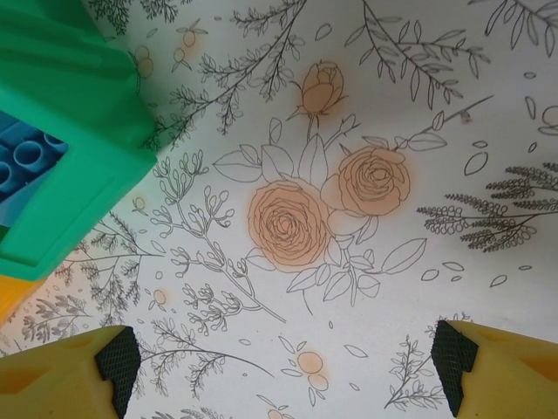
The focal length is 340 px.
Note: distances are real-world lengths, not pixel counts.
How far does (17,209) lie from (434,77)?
0.184 meters

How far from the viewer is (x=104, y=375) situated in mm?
77

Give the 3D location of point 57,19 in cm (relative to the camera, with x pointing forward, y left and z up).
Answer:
(15.5, 10.3, 8.7)

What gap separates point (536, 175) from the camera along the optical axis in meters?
0.103

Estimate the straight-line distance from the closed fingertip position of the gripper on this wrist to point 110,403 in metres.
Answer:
0.045

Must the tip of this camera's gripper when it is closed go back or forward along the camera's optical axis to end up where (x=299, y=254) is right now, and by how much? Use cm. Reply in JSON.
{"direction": "forward", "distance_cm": 5.4}

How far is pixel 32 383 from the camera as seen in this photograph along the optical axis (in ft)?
0.204

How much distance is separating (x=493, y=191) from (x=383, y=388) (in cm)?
9.1

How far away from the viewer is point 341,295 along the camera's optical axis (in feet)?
0.466

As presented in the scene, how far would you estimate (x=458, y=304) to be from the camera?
121mm

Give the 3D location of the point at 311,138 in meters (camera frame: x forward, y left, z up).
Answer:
(0.134, -0.012, 0.028)

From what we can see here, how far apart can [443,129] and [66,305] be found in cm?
26.6

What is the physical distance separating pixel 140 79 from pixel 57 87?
0.165ft

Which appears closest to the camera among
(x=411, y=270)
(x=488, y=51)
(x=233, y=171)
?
(x=488, y=51)

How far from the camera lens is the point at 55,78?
12.5cm

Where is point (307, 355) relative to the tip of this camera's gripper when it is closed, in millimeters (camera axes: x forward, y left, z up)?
(63, -11, -32)

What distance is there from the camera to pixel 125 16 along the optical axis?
0.538ft

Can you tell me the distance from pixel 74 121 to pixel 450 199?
0.439ft

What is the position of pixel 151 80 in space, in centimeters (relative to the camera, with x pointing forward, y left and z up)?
(16.5, 6.4, 6.3)

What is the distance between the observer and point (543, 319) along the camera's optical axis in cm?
11.0

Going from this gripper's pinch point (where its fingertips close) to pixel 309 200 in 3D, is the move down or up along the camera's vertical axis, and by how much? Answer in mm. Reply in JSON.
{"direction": "up", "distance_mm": 39}

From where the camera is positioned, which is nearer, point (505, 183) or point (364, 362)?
point (505, 183)

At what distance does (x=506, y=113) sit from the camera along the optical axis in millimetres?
103

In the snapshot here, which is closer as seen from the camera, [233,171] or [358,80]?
[358,80]

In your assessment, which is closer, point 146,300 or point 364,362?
point 364,362

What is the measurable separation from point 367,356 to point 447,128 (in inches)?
3.75

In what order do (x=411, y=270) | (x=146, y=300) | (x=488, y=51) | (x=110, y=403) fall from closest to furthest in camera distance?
(x=110, y=403) → (x=488, y=51) → (x=411, y=270) → (x=146, y=300)
